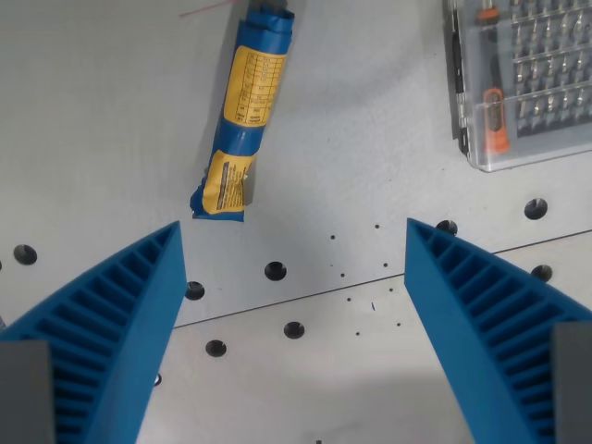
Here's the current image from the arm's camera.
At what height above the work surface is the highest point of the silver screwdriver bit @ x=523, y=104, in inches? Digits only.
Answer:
0.7
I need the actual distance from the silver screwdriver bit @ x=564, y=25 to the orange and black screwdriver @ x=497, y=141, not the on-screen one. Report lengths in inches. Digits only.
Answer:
3.3
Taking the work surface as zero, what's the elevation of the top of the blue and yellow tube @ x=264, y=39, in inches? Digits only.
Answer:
1.5
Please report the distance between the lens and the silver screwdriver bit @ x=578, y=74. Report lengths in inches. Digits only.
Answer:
15.1
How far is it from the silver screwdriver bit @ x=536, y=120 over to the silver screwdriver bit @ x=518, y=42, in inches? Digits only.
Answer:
2.2
